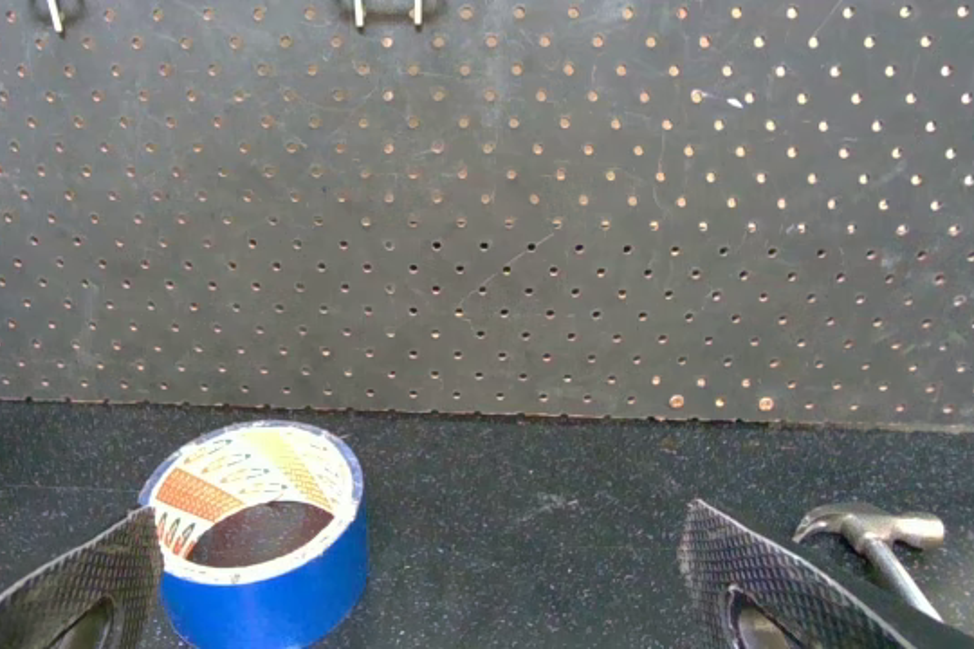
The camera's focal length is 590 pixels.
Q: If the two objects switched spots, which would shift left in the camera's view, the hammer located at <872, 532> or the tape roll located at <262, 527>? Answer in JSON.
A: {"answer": "the hammer"}
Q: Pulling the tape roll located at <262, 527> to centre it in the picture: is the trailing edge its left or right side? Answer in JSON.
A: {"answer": "left"}
